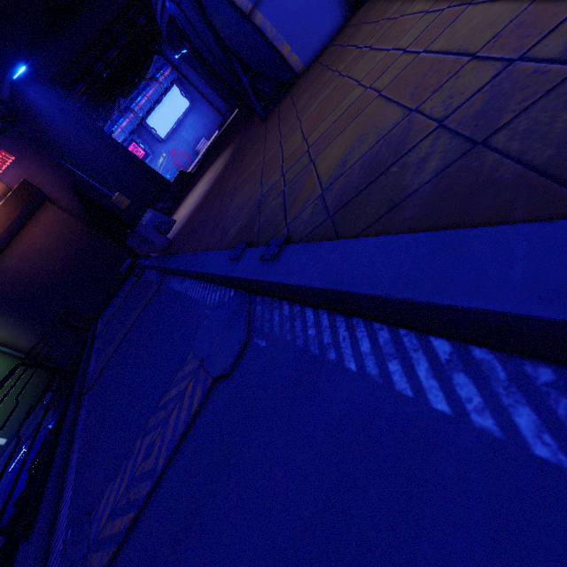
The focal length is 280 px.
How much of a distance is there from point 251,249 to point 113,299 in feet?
46.4

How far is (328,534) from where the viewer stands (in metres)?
1.07

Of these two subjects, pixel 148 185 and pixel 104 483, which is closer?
pixel 104 483

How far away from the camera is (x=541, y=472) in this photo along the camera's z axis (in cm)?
76

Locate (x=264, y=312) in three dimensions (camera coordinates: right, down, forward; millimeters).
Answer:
(-157, 237, 2336)

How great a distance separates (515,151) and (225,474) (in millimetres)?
2201

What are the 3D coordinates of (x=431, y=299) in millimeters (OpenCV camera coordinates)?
(581, 61, 1117)

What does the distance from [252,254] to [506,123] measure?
207cm

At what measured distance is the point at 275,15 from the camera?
648 cm

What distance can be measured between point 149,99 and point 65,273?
2875cm

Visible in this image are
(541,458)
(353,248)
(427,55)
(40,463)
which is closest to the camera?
(541,458)

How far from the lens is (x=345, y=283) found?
155cm

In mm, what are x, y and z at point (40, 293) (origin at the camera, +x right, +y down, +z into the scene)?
(-11647, 488, 13578)

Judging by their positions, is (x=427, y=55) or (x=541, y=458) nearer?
(x=541, y=458)

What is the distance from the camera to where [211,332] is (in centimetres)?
284

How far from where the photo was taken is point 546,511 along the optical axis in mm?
722

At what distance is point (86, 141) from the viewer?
16.5m

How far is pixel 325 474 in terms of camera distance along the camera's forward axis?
1.20 meters

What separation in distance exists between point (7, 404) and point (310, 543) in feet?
58.0

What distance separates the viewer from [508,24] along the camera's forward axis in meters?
1.81

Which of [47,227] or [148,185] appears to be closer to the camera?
[47,227]

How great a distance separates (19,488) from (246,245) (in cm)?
2233

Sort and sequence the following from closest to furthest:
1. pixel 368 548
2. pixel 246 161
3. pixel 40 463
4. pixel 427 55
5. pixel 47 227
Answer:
1. pixel 368 548
2. pixel 427 55
3. pixel 246 161
4. pixel 40 463
5. pixel 47 227
